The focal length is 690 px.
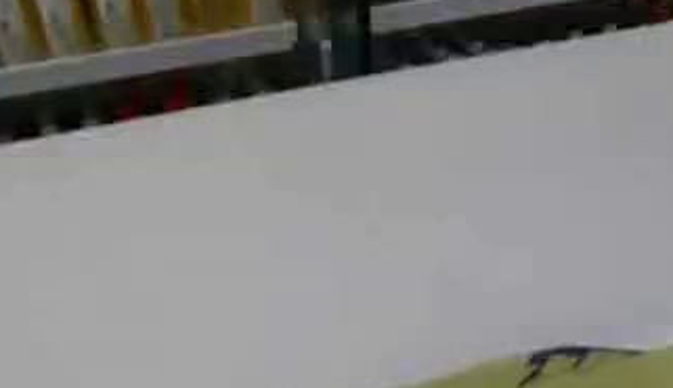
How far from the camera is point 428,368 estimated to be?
26.9cm

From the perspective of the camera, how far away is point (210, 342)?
289 mm

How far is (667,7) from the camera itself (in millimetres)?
1395

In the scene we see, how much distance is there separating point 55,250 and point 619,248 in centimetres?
28.9

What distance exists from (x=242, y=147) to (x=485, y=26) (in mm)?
991

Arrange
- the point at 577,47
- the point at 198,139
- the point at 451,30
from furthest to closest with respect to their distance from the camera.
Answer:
the point at 451,30 → the point at 577,47 → the point at 198,139

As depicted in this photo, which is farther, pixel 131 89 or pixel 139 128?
pixel 131 89

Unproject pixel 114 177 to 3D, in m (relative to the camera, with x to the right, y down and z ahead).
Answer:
(-0.145, -0.011, 0.447)

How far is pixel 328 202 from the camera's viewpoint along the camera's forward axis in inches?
15.66

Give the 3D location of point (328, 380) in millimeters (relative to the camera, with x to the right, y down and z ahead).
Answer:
(-3, 73, 265)

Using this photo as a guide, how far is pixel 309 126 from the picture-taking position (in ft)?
1.641

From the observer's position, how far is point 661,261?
0.326m

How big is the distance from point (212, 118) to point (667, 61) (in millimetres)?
366

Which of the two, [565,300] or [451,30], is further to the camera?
[451,30]

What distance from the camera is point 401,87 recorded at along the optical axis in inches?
22.21

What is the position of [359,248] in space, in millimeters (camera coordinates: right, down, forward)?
(11, 28, 351)

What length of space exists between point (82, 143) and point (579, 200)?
0.341 meters

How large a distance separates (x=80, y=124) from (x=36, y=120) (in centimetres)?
8.2

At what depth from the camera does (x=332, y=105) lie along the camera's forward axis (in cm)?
53.6

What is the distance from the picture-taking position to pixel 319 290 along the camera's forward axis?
32.0cm

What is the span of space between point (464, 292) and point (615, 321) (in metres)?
0.063

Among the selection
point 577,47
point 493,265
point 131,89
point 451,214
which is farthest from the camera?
point 131,89

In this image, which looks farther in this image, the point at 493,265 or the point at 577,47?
the point at 577,47
